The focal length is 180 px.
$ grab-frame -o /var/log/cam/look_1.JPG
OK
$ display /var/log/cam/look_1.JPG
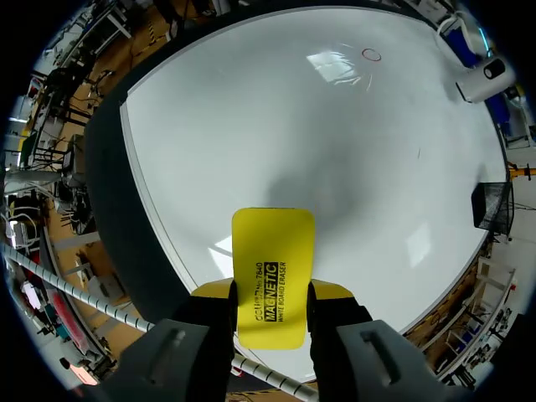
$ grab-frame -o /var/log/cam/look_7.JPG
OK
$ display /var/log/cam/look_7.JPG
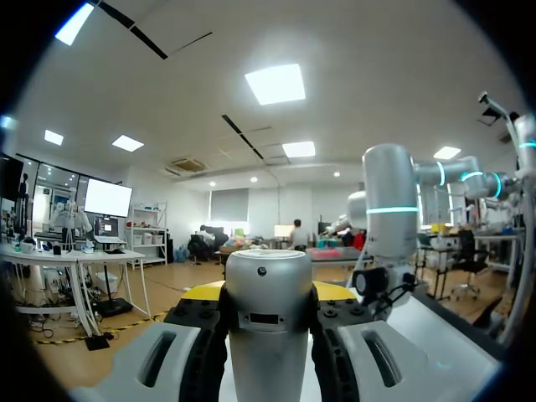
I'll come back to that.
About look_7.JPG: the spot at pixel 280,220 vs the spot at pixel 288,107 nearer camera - The spot at pixel 288,107
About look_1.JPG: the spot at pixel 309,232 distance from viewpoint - 9.5 centimetres
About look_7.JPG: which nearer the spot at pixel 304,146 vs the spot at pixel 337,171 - The spot at pixel 304,146
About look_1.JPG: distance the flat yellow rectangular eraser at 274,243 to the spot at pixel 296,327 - 5.7 centimetres
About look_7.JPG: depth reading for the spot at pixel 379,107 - 190.2 centimetres
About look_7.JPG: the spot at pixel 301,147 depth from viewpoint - 331.1 centimetres
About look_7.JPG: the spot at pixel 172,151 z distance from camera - 324.6 centimetres
